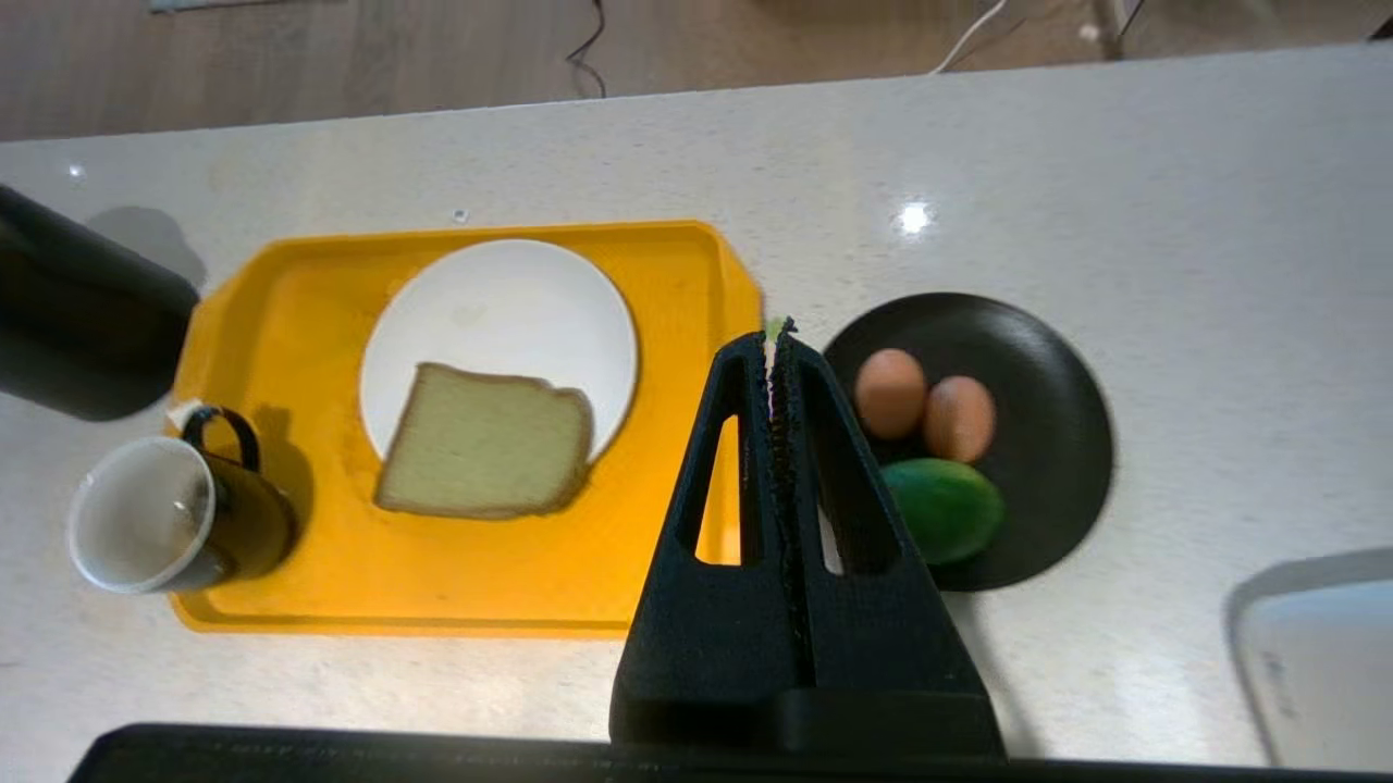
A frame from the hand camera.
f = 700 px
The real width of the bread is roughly 14 centimeters.
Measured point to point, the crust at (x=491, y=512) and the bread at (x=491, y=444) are 5 centimeters apart.
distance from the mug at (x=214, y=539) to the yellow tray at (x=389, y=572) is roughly 11 centimeters
